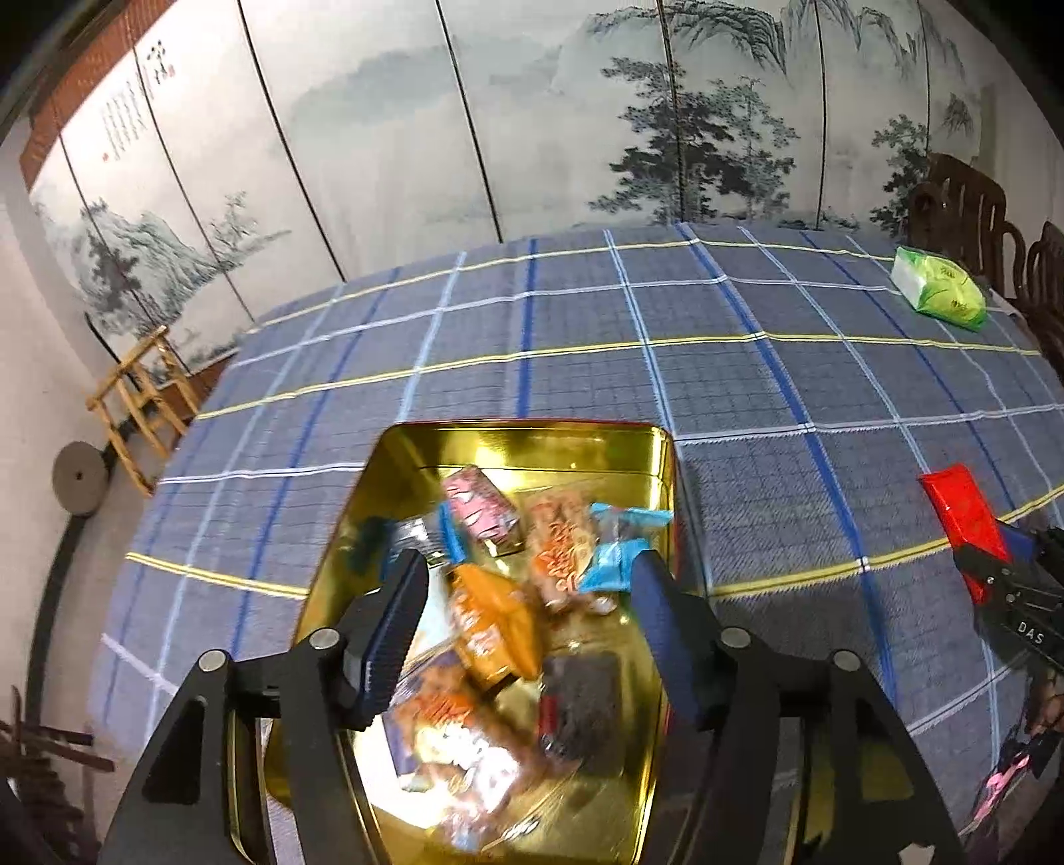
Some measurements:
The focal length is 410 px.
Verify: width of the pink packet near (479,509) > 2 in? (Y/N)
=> N
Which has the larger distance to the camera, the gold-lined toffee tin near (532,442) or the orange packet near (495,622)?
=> the gold-lined toffee tin
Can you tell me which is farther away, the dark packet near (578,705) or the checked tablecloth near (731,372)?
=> the checked tablecloth
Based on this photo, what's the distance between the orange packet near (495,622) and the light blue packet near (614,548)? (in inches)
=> 2.5 in
